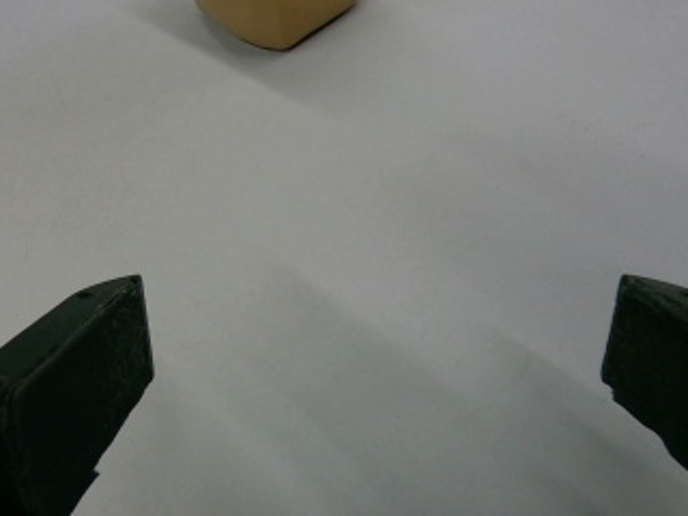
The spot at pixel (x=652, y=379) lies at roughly 3.1 in from the camera.
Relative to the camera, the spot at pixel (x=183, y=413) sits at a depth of 4.9 in.
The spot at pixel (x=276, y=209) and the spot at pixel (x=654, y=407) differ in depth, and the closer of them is the spot at pixel (x=654, y=407).
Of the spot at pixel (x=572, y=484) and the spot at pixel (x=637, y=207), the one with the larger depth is the spot at pixel (x=637, y=207).
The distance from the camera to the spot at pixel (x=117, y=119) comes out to 7.5 in.
